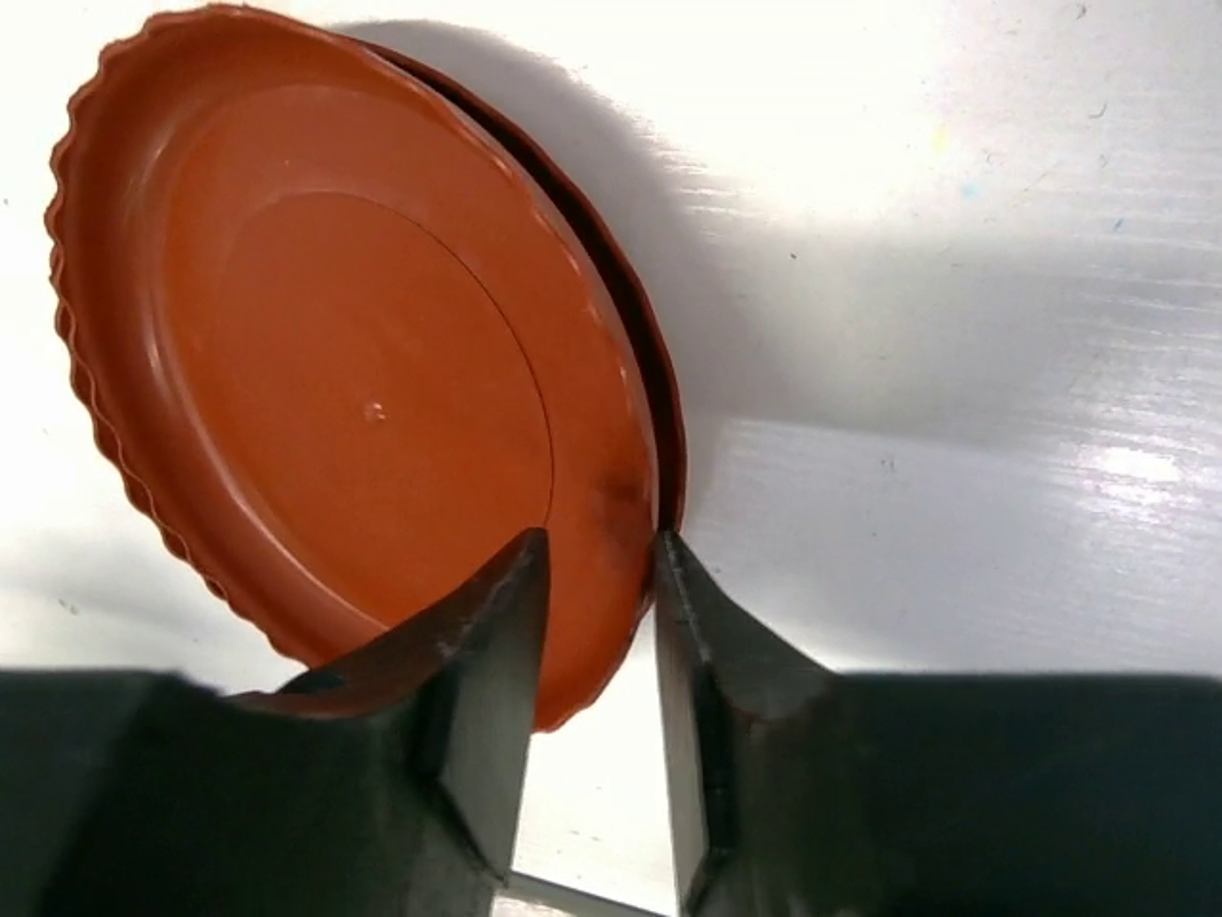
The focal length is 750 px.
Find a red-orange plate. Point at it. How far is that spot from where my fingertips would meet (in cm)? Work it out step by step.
Where the fingertips would meet: pixel (598, 549), depth ≈ 14.9 cm
Red-orange plate: pixel (354, 367), depth ≈ 19.0 cm
Ahead = object depth − fingertip depth = 19.0 − 14.9 = 4.1 cm
Right of the fingertips ≈ -6.4 cm
Down from the fingertips ≈ -4.1 cm
Straight-line distance = √(ahead² + right² + down²) = √(4.1² + (-6.4)² + (-4.1)²) = 8.6 cm
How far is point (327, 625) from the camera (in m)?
0.23
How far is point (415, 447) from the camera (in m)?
0.19
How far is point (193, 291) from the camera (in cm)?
19.5
